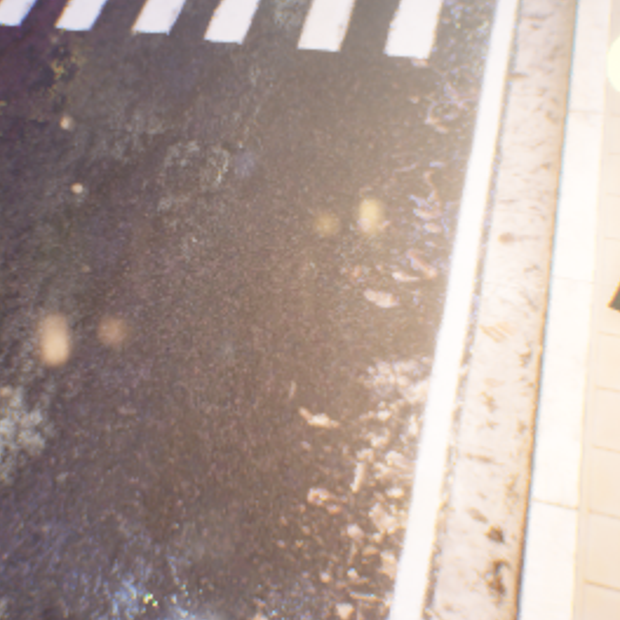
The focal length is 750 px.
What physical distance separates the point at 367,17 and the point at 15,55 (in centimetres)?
314

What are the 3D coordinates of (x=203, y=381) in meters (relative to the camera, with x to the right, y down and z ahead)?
(-0.70, 0.44, 4.74)

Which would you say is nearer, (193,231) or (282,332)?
(282,332)

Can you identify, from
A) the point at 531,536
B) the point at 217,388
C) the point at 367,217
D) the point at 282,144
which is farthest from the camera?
the point at 282,144

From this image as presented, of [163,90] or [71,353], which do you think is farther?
[163,90]

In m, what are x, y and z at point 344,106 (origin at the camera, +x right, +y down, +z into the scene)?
(0.24, -1.59, 5.81)

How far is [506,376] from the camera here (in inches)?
182

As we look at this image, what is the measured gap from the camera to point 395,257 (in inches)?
201

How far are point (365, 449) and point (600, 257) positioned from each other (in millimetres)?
1852

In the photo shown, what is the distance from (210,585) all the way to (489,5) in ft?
16.2

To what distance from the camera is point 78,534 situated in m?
4.32

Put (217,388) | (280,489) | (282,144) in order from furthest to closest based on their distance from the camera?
(282,144), (217,388), (280,489)

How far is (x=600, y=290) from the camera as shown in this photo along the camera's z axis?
4646 mm

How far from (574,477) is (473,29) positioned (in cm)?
372

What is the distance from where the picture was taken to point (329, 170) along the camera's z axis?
551 cm

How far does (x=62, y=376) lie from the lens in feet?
15.8

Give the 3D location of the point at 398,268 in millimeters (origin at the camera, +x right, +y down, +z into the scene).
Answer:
(555, -286, 5058)

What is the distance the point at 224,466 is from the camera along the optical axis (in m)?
4.47

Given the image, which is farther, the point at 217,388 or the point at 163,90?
the point at 163,90

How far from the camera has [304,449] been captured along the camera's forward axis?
14.7ft

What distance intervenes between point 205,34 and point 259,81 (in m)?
0.80

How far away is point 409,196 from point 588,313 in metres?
1.45

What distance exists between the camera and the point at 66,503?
441 cm
